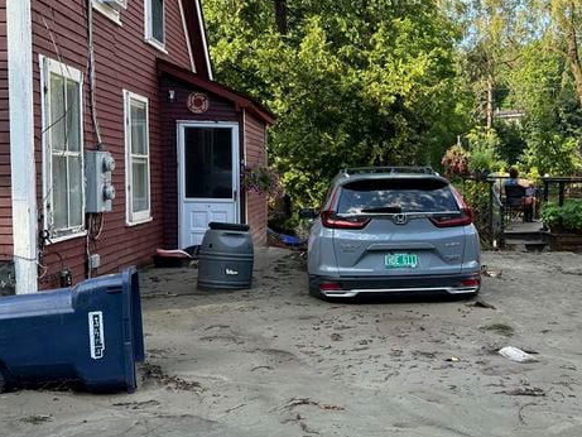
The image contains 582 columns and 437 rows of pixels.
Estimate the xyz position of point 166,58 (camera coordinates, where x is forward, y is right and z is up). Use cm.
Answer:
(1396, -236, 305)

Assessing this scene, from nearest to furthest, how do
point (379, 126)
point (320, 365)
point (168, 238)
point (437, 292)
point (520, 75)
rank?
point (320, 365) → point (437, 292) → point (168, 238) → point (379, 126) → point (520, 75)

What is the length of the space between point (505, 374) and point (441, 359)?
0.63 metres

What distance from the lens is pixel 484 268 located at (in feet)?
36.8

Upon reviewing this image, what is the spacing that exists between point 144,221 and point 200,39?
6.12m

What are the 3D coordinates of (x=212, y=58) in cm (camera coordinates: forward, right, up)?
(2304, -244, 506)

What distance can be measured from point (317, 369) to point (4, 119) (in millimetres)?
4229

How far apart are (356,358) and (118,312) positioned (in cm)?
208

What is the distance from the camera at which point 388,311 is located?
7.90 metres

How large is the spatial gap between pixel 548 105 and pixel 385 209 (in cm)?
3916

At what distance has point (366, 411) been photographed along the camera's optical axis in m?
4.57

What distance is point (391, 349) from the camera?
20.3 ft

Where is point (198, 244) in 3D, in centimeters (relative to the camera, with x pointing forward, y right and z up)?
(1329, -167, -48)

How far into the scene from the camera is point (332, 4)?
24127 millimetres

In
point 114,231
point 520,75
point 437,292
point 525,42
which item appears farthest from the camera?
point 520,75

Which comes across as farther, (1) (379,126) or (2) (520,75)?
(2) (520,75)

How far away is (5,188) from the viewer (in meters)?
7.55

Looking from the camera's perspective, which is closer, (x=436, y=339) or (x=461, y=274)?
(x=436, y=339)

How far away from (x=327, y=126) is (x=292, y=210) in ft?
9.96

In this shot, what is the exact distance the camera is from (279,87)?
72.2 feet

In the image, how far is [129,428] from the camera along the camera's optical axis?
14.2ft

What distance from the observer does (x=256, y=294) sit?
29.9 ft
